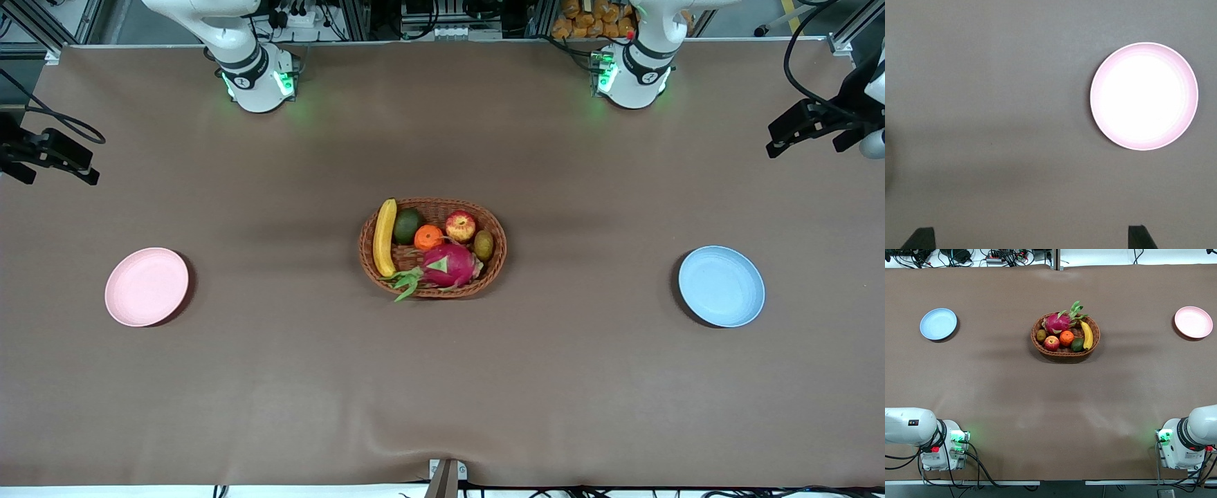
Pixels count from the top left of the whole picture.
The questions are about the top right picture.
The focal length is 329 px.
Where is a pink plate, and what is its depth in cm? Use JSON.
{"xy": [1145, 96], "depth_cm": 60.3}
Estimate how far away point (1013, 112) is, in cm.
61.9
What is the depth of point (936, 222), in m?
0.643
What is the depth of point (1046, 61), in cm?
60.8
